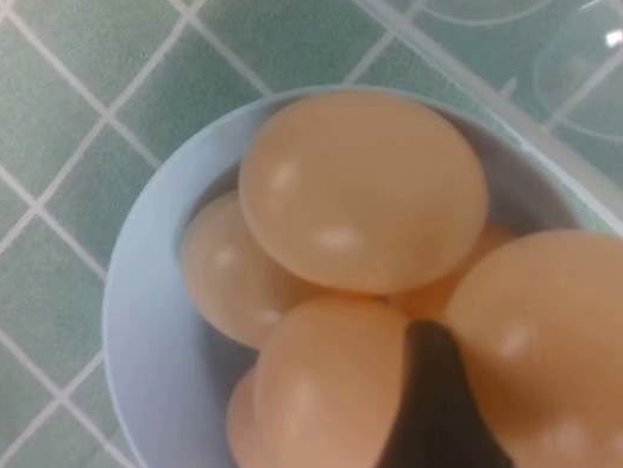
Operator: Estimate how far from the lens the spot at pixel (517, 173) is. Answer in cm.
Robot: 15.9 centimeters.
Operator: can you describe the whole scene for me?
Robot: a pale bluish-grey bowl holds several smooth, egg-shaped objects in brownish-orange tones, with a dark blurry shape in front of them near the bottom. the surface underneath is green tile with light grout lines. part of a clear plastic-looking tray with rounded hollows shows at the upper right.
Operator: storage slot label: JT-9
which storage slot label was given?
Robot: the storage slot label is JT-9.
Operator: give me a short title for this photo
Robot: brown eggs in a bowl
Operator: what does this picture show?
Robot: it shows a close-up from above of several smooth, brownish-orange eggs in a pale round bowl on a green tiled surface.
